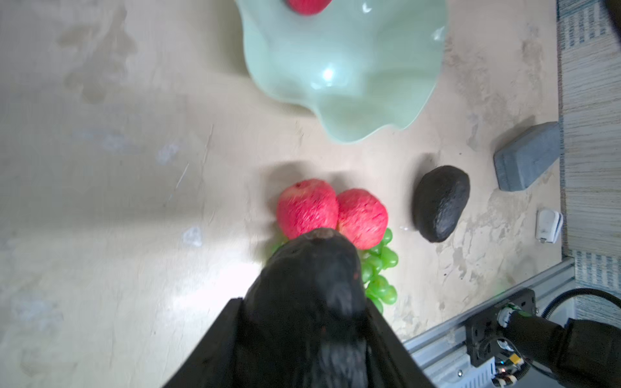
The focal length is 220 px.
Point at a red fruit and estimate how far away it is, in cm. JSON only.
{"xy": [307, 210], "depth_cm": 17.8}
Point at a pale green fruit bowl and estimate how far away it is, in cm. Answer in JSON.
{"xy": [352, 62], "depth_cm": 24.8}
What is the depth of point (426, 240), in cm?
30.8
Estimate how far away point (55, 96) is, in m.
0.157
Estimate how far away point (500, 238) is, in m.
0.380
